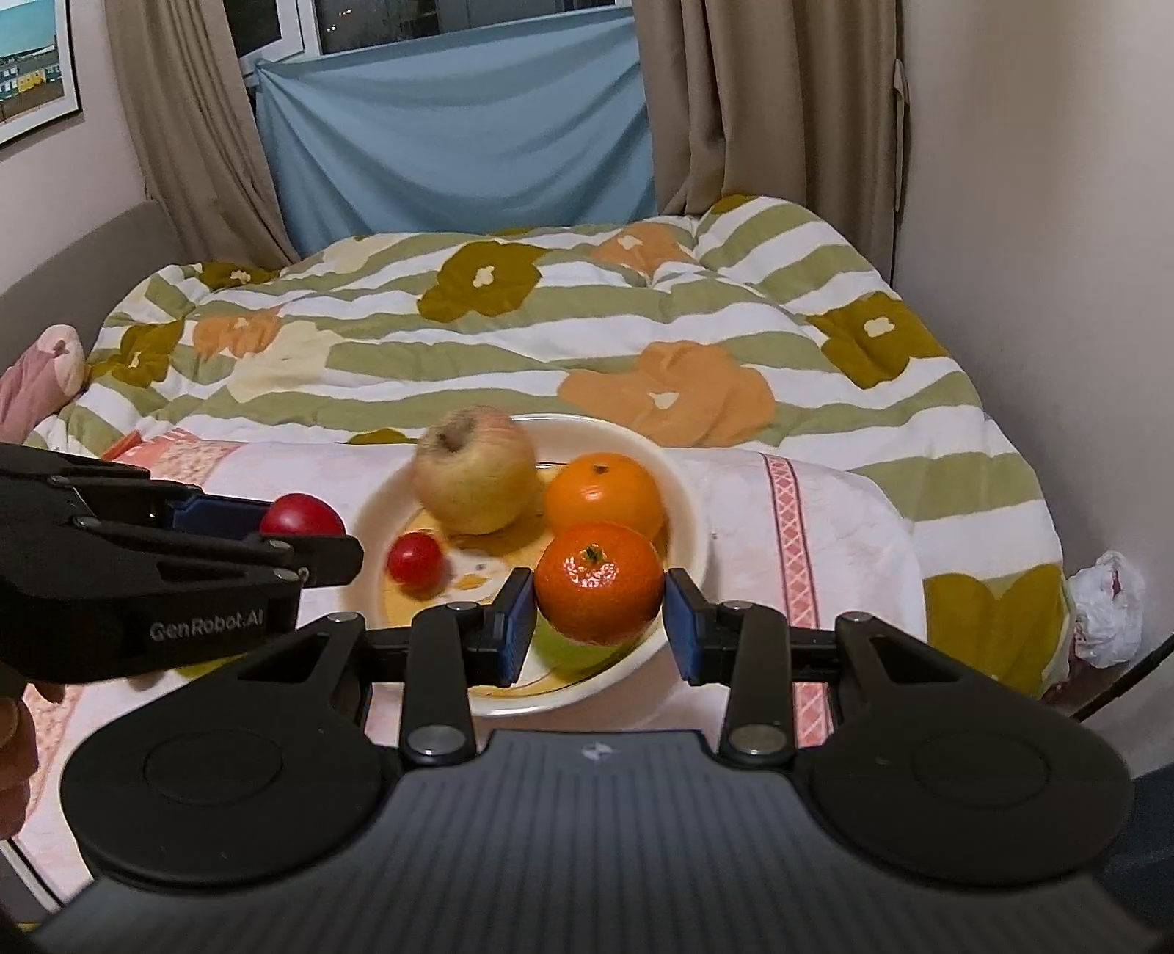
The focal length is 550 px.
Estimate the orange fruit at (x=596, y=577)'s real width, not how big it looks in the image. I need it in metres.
0.032 m.
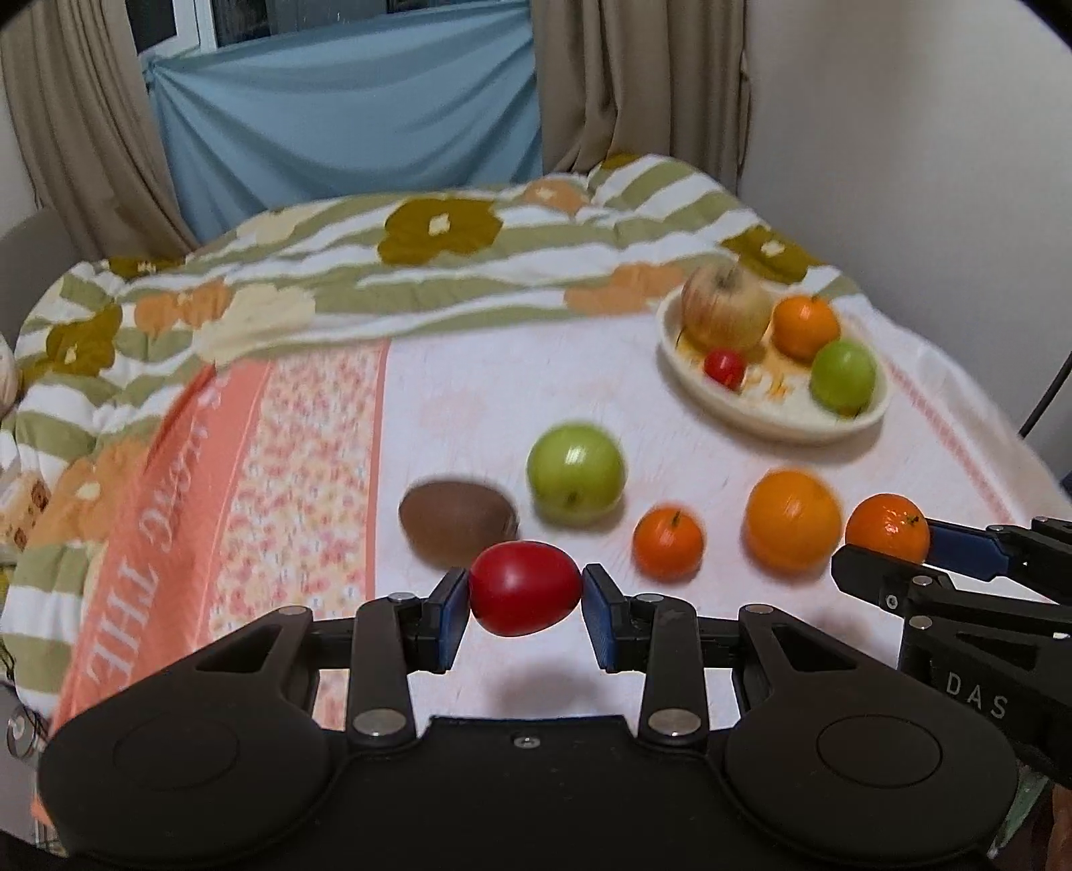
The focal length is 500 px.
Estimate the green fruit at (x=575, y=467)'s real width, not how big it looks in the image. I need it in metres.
0.051 m.
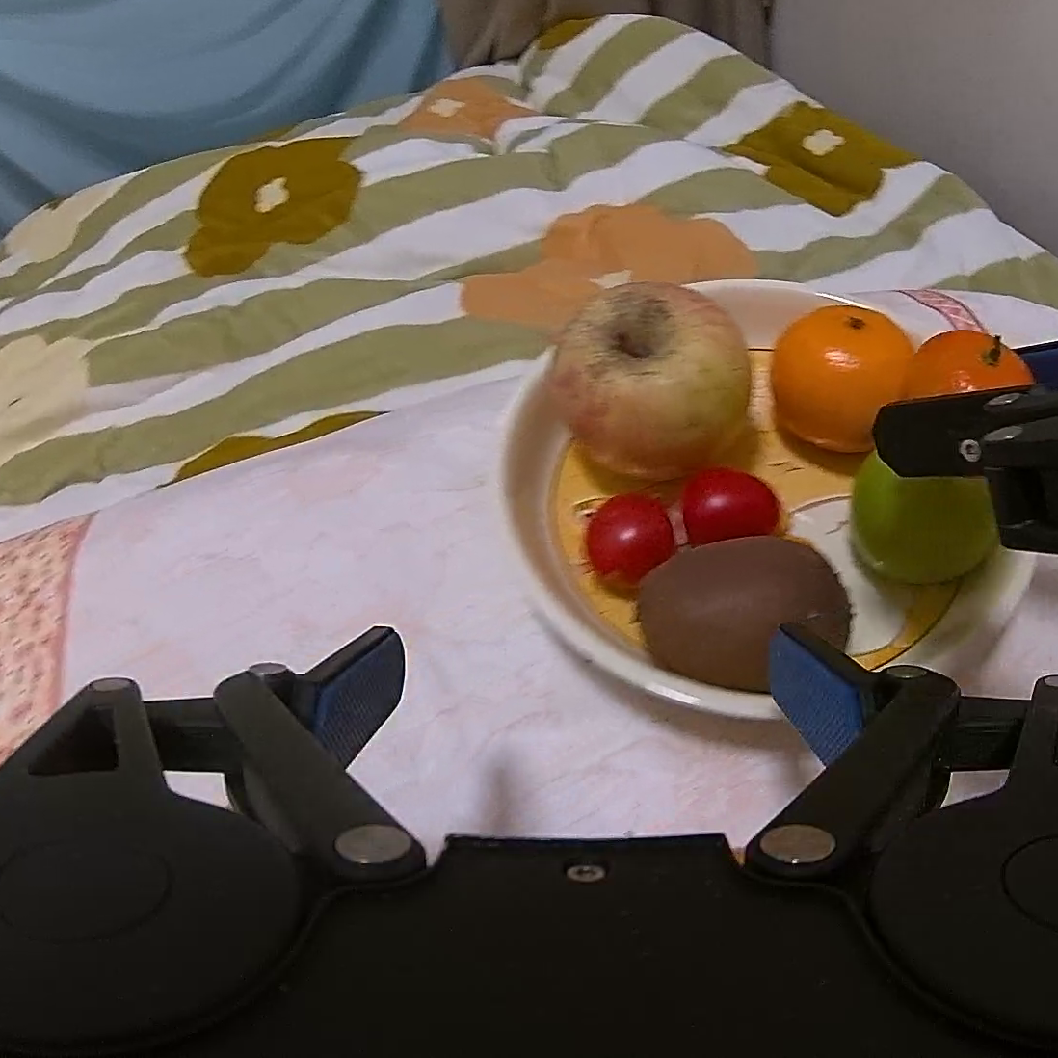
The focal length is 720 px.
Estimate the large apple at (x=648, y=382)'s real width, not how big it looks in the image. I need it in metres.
0.068 m.
